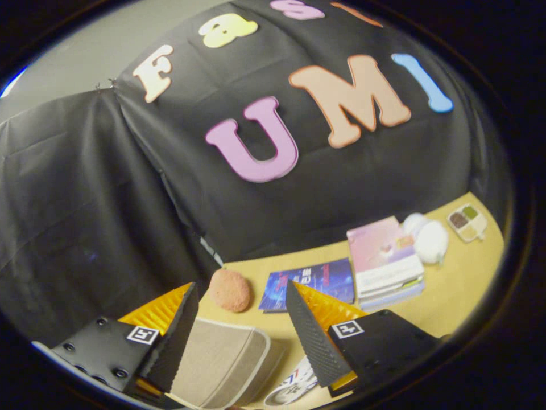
<question>Depth to the surface at column 225, row 124, please. Roughly is fine. Say it as you would aloud.</question>
<answer>sixty-one centimetres</answer>
<question>depth from camera for the surface at column 359, row 173
Roughly is fine. Say it as you would aloud.</question>
<answer>fifty-seven centimetres</answer>
<question>Camera-to-pinkish round sponge-like ball at column 230, row 291 range? Roughly is fine. Say it as you would aloud.</question>
<answer>forty-seven centimetres</answer>
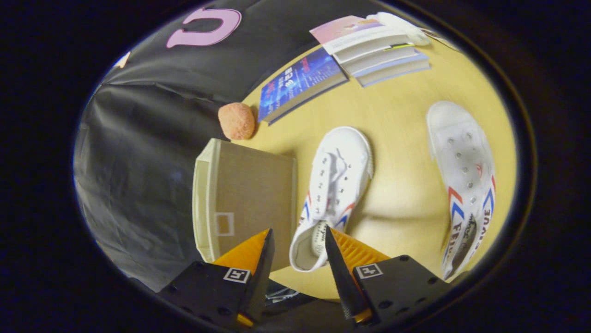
<question>Depth to the storage box at column 244, row 199, please. Roughly is fine. Say it as you would aloud.</question>
<answer>nineteen centimetres</answer>
<question>depth from camera for the blue book at column 300, row 83
Roughly is fine. Say it as you would aloud.</question>
<answer>twenty-six centimetres</answer>
<question>Camera-to-white canvas shoe at column 334, row 187 range? Roughly is fine. Say it as you would aloud.</question>
<answer>eighteen centimetres</answer>
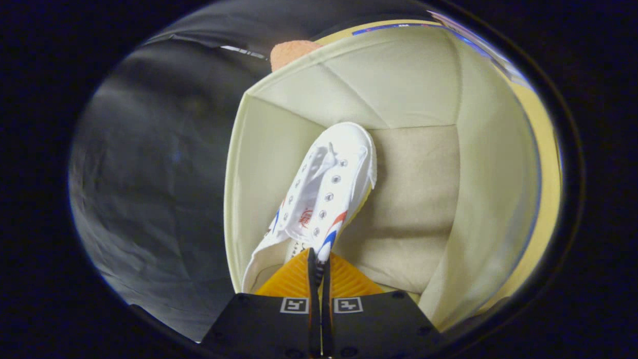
<question>Depth to the cream fabric storage box at column 413, row 201, please. Roughly is fine. Say it as you would aloud.</question>
<answer>twenty centimetres</answer>
<question>depth from camera for the surface at column 244, row 186
Roughly is fine. Say it as you would aloud.</question>
<answer>seventeen centimetres</answer>
<question>Camera-to-surface at column 194, row 256 range? Roughly is fine. Say it as you would aloud.</question>
<answer>forty-two centimetres</answer>
